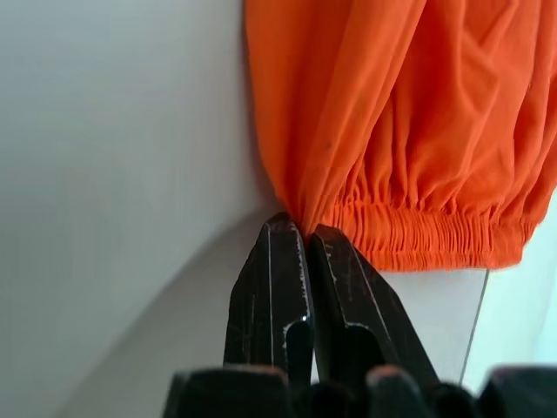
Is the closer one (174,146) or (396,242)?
(174,146)

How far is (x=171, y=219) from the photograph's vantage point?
8.1cm

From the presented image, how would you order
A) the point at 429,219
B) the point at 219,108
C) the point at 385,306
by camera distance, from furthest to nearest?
the point at 429,219, the point at 219,108, the point at 385,306

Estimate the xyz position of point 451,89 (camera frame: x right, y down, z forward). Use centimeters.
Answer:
(5.9, -3.9, 11.3)

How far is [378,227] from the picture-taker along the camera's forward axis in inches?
4.37

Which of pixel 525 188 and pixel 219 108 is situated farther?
pixel 525 188

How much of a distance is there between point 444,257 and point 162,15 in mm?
122

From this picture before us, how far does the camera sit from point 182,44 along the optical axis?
77mm

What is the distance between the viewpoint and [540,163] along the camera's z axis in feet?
0.526

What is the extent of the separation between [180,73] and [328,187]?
43mm

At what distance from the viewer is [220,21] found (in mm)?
82

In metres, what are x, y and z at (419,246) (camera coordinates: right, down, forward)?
(0.052, 0.014, 0.122)

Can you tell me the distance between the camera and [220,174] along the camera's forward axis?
0.089 m

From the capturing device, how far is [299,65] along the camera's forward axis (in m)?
0.082

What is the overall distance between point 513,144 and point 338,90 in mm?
114

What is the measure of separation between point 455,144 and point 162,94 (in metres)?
0.098

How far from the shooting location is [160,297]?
0.080 m

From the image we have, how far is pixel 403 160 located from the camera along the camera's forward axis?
0.111m

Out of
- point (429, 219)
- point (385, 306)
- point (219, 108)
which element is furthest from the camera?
point (429, 219)

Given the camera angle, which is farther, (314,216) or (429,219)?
(429,219)

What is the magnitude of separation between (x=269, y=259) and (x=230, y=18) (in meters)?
0.059

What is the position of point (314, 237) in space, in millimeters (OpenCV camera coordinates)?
(9, 7, 77)

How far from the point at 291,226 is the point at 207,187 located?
0.99 inches
